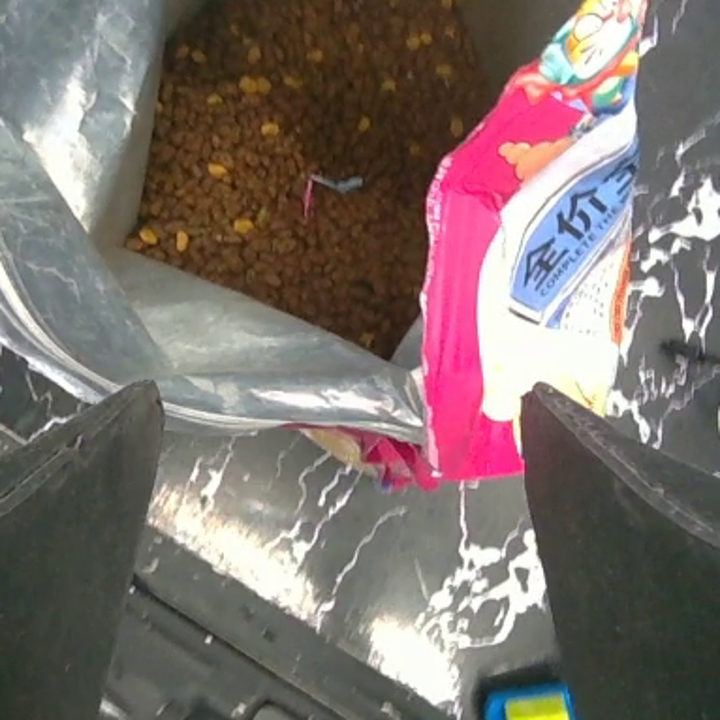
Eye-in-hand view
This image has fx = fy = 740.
Are you pointing at the kibble at [309, 83] closely enough that the miss is under 4 cm? (yes/no)
Answer:
no
Tell me how much farther the gripper must advance to line up with the kibble at [309, 83]. Use centimetres.
Answer:
about 23 cm
